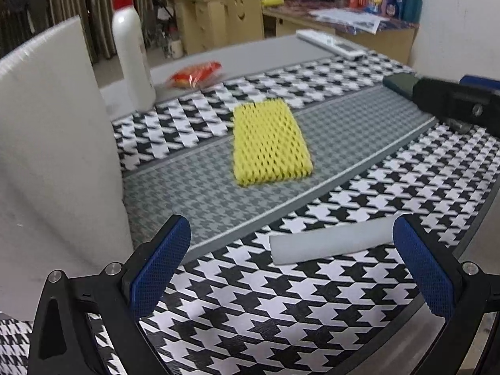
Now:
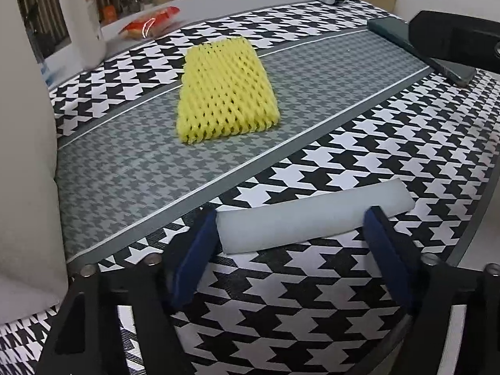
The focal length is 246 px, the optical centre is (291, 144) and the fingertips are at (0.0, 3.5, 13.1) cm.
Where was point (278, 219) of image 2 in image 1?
[312, 241]
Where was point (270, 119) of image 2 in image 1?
[305, 170]
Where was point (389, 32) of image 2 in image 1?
[401, 88]
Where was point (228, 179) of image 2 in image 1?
[275, 213]
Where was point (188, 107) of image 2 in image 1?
[243, 157]
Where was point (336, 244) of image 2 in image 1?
[352, 259]
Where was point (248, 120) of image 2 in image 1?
[289, 170]
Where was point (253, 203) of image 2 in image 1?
[294, 230]
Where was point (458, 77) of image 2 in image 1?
[459, 126]
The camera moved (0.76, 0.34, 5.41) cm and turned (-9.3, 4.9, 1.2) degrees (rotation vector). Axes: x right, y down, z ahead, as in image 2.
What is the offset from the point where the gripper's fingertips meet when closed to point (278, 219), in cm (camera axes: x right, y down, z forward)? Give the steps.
Match in image 1: (312, 241)
Lens distortion: too large to triangulate
Depth by eye ~ 11.5 cm
Right of the camera = (x - centre x) * depth / focal length = (278 - 291) * 11.5 / 246 = -0.6 cm
Down from the camera = (y - centre y) * depth / focal length = (219 - 144) * 11.5 / 246 = 3.5 cm
Offset = (right, down, depth) - fingertips = (-0.6, 3.5, 11.5) - (0.0, 3.5, 13.1) = (-0.6, 0.0, -1.6) cm
Between the fingers? yes
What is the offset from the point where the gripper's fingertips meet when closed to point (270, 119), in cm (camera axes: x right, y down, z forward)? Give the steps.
Match in image 1: (305, 170)
Lens distortion: small
Corrected for the turn = (305, 170) rotated by (9.3, -4.9, -1.2) degrees = (284, 130)
Shift in x = 284 - 270 = 14 px
Pixels from centre = 284 - 291 = -7 px
Depth = (focal length * move right - pixels from centre * move ahead) / shift = (246 * 0.76 - (-7) * 5.41) / 14 = (186.96 - (-37.87)) / 14 = 224.83 / 14 = 16.1 cm
Right of the camera = (x - centre x) * depth / focal length = (270 - 291) * 16.1 / 246 = -1.4 cm
Down from the camera = (y - centre y) * depth / focal length = (119 - 144) * 16.1 / 246 = -1.6 cm
Offset = (right, down, depth) - fingertips = (-1.4, -1.6, 16.1) - (0.0, 3.5, 13.1) = (-1.4, -5.1, 3.0) cm
Between the fingers? no
